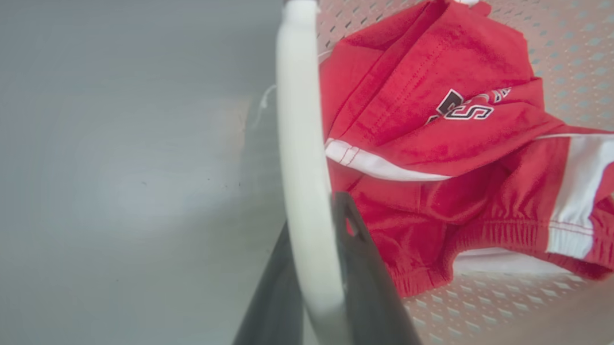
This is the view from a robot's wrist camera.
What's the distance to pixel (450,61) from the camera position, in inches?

7.3 inches

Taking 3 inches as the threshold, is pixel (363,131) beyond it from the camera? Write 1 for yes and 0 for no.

1

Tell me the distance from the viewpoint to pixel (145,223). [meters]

0.229 meters

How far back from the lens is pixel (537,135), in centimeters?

17.1 centimeters

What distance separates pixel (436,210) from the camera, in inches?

7.6 inches

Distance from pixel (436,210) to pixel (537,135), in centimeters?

8.2 centimeters

